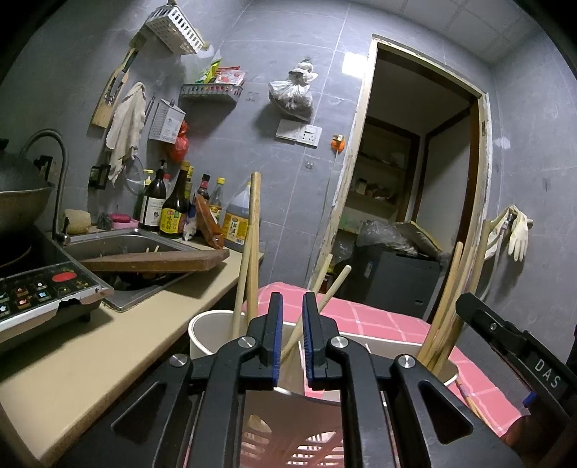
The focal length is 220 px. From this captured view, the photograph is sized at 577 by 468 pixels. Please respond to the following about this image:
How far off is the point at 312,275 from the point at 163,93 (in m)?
0.97

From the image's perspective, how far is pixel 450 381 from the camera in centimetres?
9.3

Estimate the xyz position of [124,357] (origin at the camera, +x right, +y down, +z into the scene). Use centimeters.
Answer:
(-18.6, 12.8, 17.0)

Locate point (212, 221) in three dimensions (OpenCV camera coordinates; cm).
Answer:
(-26.0, -7.0, 71.0)

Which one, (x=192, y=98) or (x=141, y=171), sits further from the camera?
(x=192, y=98)

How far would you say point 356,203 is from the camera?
82.97 inches

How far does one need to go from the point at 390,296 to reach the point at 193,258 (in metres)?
1.20

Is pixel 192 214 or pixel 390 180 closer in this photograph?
pixel 192 214

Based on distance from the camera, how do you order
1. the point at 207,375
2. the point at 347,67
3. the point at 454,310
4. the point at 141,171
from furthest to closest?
the point at 347,67
the point at 141,171
the point at 454,310
the point at 207,375

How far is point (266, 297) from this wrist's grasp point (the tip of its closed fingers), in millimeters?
339

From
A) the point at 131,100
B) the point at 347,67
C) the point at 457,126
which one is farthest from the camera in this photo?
the point at 457,126

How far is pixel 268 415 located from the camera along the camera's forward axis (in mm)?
82

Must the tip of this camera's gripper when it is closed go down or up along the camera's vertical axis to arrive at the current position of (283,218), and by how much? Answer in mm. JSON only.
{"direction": "up", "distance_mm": 129}

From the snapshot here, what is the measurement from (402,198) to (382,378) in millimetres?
2253

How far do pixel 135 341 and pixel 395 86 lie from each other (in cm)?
212.3

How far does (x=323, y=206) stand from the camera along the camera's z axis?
84.3 cm

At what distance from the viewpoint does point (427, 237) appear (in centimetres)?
119.6

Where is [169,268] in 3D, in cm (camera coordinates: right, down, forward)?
(-20.8, 4.3, 34.1)

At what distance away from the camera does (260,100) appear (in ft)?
2.62

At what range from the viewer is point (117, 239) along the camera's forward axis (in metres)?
0.54

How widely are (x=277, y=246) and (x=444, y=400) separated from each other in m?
0.83

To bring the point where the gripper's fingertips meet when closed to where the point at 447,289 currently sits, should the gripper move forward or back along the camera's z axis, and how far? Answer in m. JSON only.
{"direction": "forward", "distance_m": 0.023}

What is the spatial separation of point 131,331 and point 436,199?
1.95 meters

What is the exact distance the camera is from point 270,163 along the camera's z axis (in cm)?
83.0

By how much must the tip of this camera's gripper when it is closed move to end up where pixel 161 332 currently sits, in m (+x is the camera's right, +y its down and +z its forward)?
(-0.172, 0.086, 0.113)

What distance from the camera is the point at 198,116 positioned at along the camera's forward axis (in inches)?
32.39
